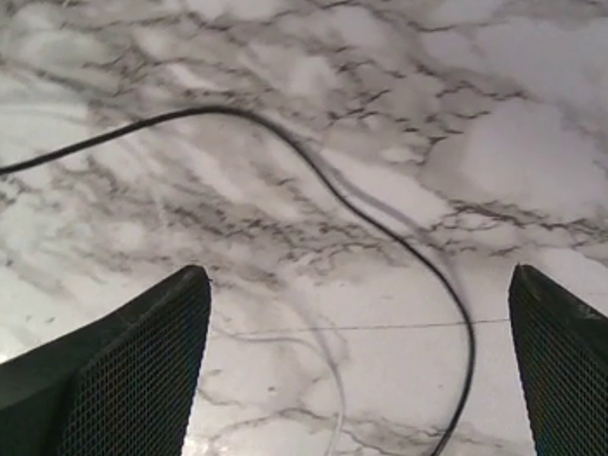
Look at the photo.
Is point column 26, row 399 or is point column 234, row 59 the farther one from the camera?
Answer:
point column 234, row 59
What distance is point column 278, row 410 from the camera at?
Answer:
28.5 cm
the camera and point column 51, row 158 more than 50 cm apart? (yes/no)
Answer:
no
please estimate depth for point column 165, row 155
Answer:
26.2 cm
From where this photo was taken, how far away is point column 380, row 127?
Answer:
26.5 cm
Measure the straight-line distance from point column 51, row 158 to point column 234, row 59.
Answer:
7.7 cm
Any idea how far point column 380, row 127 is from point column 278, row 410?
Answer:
12.2 cm
